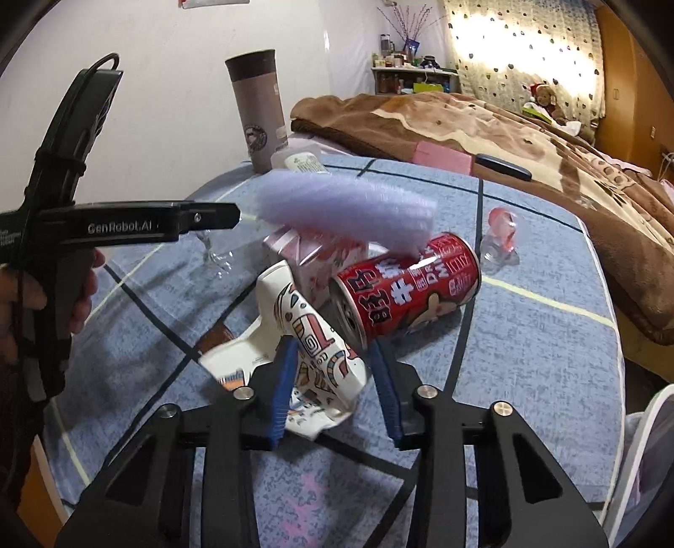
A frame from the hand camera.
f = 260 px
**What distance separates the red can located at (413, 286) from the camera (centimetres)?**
12.9 cm

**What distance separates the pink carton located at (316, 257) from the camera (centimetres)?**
14.5 cm

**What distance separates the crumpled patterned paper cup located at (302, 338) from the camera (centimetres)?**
11.1 cm

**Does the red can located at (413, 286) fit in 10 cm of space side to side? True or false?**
true

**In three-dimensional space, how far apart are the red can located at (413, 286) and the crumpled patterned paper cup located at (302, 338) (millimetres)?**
62 mm

